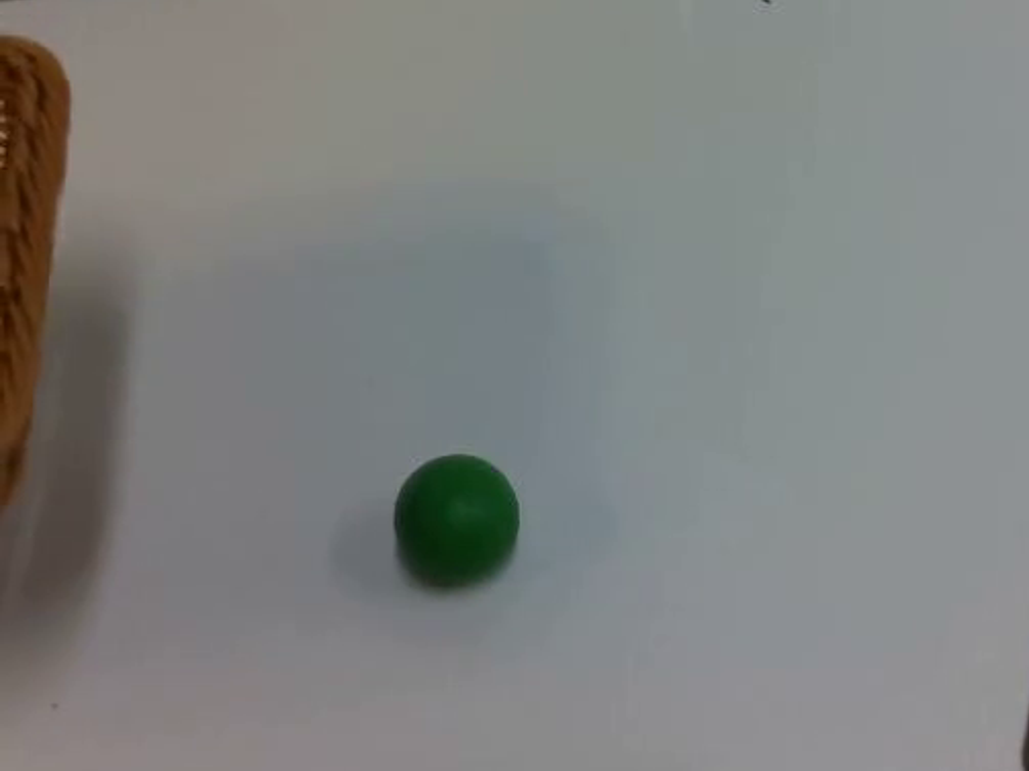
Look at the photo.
Prompt: What's the distance from my viewpoint to the green ball in centimeters?
Response: 42.5 centimeters from the camera.

Prompt: How wide do my fingers need to spread to hold the green ball in centimeters?
Response: I'd estimate 4.2 centimeters.

Prompt: What's the depth of the wicker basket in this frame in centimeters?
Response: It's about 43.8 centimeters away.

